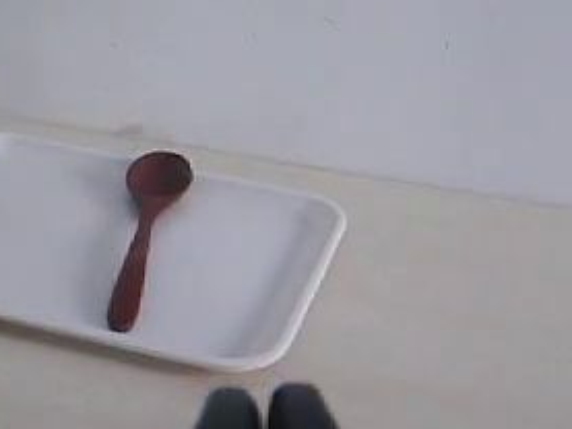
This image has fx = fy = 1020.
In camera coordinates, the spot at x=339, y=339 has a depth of 52.8 centimetres.
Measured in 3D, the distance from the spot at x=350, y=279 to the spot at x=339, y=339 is 6.1 centimetres.
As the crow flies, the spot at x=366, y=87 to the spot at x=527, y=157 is 11.7 centimetres.
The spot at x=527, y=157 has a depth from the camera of 68.0 centimetres.
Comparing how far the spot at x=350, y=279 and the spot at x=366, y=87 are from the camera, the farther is the spot at x=366, y=87.
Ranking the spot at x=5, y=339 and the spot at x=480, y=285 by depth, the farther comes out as the spot at x=480, y=285.
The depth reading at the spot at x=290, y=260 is 59.1 centimetres.
